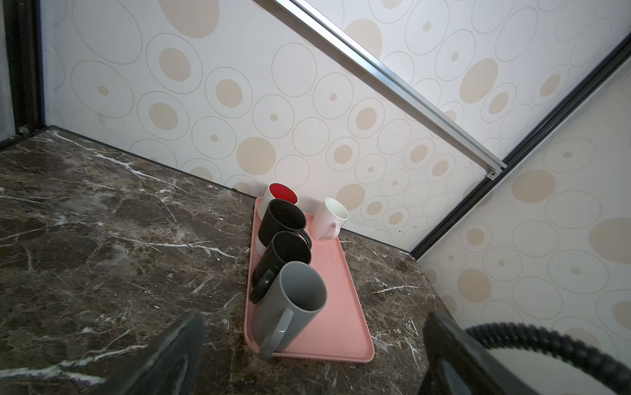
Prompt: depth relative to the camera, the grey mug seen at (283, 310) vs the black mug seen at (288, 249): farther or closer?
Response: closer

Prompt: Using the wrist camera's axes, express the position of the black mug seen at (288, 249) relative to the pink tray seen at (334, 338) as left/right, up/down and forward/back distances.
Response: left 8.9 centimetres / up 15.7 centimetres / forward 1.0 centimetres

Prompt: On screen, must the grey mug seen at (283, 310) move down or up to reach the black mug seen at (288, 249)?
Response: up

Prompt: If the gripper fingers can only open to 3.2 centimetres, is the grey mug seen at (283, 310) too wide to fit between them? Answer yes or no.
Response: yes

